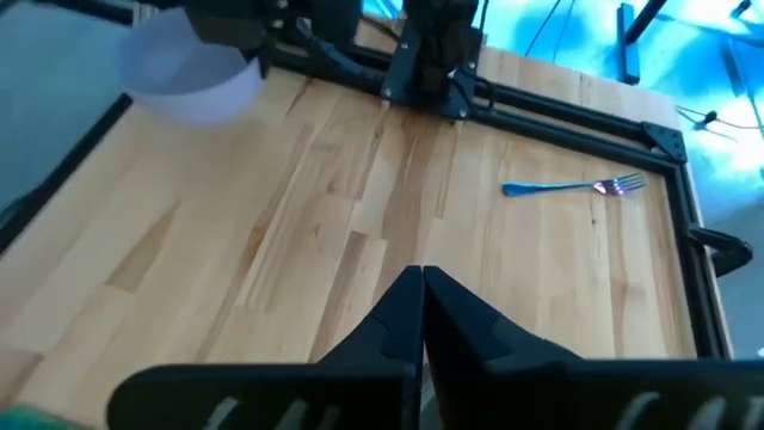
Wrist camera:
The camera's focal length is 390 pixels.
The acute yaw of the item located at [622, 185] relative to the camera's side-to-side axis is 10°.
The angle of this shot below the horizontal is 59°.
